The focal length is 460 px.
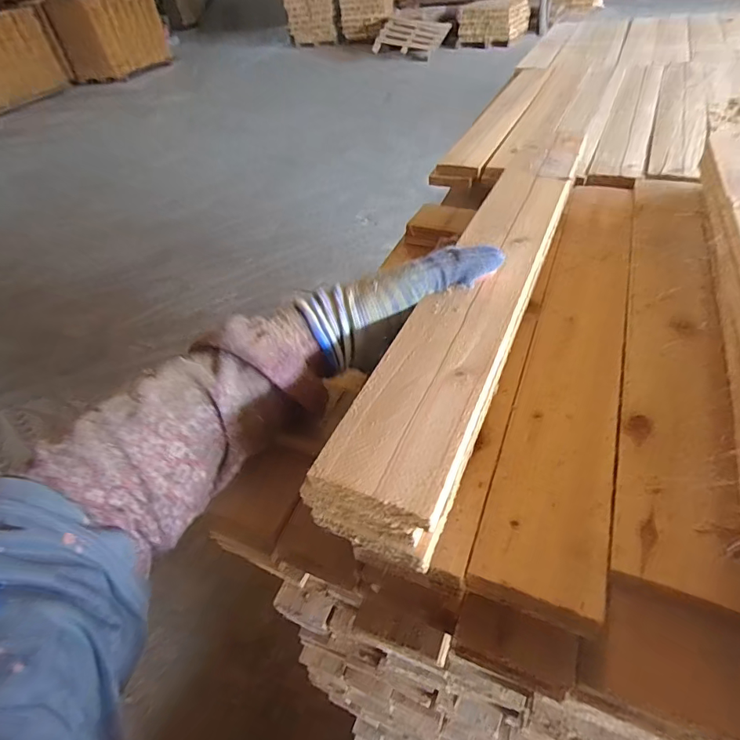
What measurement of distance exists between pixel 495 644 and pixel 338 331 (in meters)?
0.21

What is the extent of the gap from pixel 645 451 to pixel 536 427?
6.1 centimetres

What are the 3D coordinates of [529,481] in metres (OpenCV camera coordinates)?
(0.091, 0.064, 0.263)

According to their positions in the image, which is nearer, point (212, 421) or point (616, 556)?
point (616, 556)

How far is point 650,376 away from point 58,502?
367 mm

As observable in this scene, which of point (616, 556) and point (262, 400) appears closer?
point (616, 556)

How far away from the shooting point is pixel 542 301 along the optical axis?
38.6cm

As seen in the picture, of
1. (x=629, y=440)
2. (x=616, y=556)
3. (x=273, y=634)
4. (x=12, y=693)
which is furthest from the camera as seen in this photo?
(x=273, y=634)

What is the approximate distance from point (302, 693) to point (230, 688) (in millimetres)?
444

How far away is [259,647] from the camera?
184.1 centimetres

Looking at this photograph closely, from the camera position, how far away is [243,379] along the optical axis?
28.8cm

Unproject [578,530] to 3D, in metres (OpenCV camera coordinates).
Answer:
(0.108, 0.083, 0.240)

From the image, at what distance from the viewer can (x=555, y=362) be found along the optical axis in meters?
0.33

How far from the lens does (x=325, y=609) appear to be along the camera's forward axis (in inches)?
19.26

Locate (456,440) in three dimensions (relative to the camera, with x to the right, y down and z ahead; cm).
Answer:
(4.1, 3.4, 22.1)

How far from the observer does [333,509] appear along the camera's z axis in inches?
8.93

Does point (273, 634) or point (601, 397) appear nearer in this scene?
point (601, 397)

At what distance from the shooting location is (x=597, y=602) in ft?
0.71

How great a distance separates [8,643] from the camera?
0.19 meters

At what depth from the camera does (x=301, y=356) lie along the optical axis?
297 millimetres

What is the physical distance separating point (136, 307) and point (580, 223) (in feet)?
1.48

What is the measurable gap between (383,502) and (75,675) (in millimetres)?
155

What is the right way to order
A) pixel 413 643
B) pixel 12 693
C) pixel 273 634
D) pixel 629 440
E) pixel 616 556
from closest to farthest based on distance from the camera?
1. pixel 12 693
2. pixel 616 556
3. pixel 629 440
4. pixel 413 643
5. pixel 273 634
